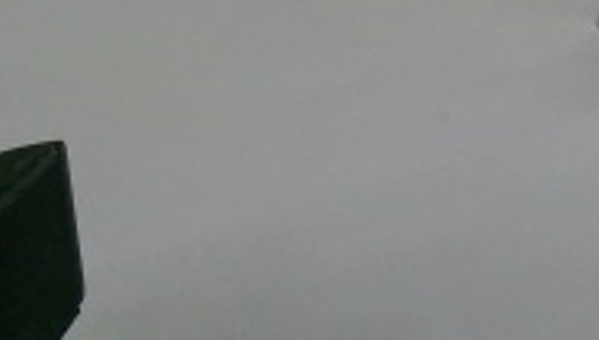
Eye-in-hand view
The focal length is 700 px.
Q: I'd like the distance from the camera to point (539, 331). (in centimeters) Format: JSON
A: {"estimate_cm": 17.2}
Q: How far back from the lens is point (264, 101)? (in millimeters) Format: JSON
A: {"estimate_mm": 216}
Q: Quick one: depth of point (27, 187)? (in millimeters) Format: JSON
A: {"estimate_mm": 79}
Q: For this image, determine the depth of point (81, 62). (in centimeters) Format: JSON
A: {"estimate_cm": 22.3}
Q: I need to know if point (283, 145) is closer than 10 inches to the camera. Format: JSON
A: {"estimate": true}
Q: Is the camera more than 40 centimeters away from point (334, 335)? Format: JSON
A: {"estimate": false}
